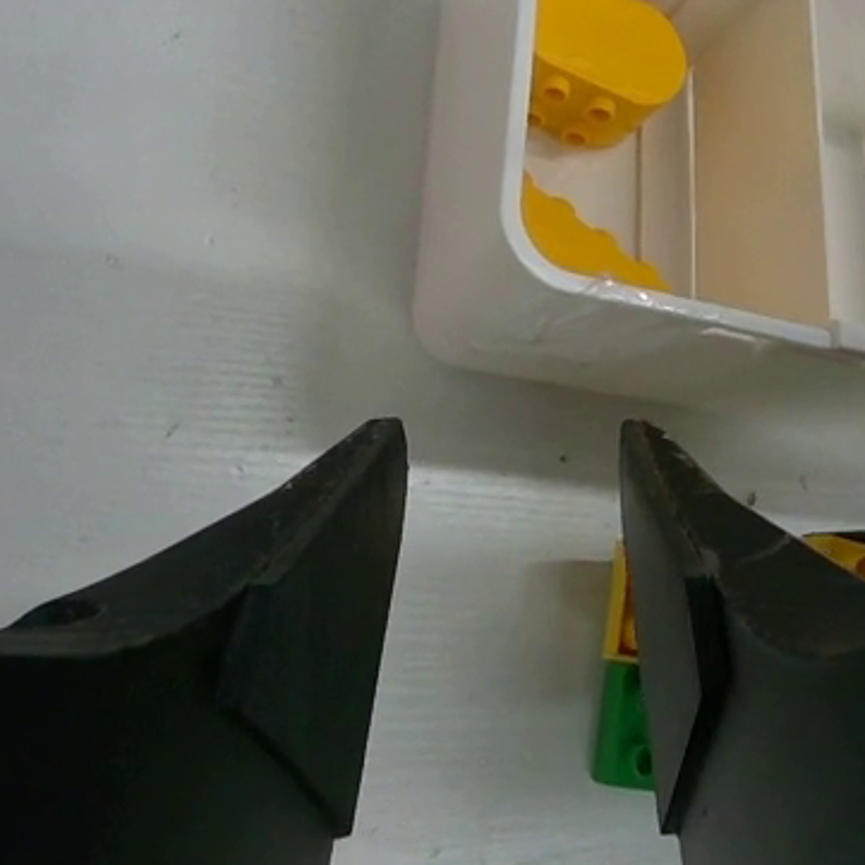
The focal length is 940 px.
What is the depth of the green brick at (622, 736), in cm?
24.5
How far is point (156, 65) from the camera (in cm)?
25.2
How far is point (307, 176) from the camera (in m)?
0.26
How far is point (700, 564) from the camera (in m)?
0.09
